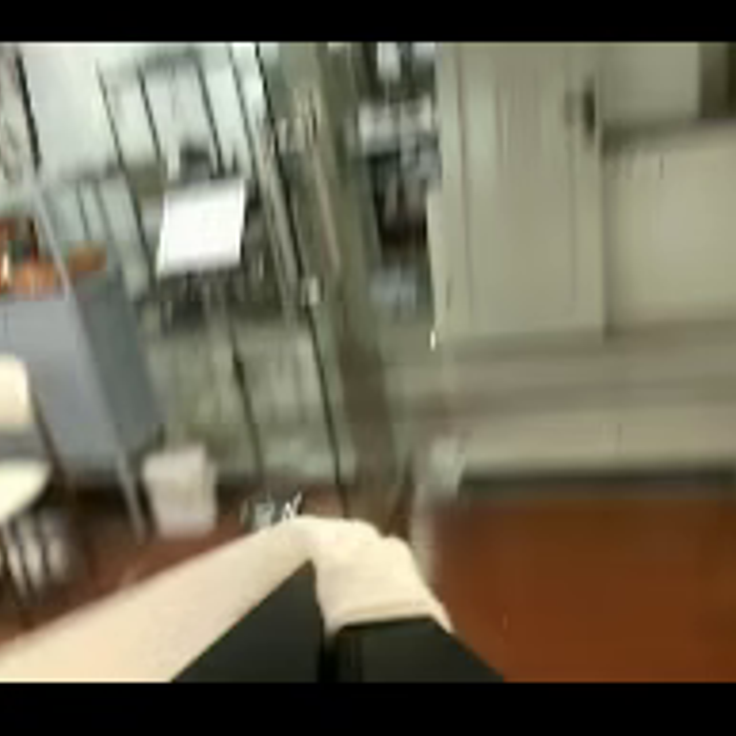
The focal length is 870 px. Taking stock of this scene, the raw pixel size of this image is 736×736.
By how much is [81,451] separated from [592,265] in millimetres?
1815

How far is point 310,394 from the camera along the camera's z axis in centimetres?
305.2

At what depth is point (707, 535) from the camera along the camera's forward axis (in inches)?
100.50

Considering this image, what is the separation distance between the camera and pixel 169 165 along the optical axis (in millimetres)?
2857

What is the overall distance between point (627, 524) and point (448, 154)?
125.9 cm

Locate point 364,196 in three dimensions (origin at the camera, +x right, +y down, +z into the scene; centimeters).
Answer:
(-1.3, -55.0, 284.1)

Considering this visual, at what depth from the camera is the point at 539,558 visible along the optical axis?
2.548m

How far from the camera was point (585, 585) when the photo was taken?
2408mm

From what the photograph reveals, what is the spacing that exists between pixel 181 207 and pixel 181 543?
3.556ft

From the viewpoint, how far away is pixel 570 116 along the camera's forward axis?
2.643 meters

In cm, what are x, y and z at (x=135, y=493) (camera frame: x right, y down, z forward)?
(-81.5, 44.1, 301.3)

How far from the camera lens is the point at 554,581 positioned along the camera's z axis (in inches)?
96.03

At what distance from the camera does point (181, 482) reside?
115.25 inches

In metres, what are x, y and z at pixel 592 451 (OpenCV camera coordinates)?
(0.773, 0.290, 3.039)

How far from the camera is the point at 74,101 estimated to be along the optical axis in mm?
2829

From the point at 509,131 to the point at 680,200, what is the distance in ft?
1.800

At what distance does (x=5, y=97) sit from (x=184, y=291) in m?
0.825

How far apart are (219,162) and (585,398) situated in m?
1.440
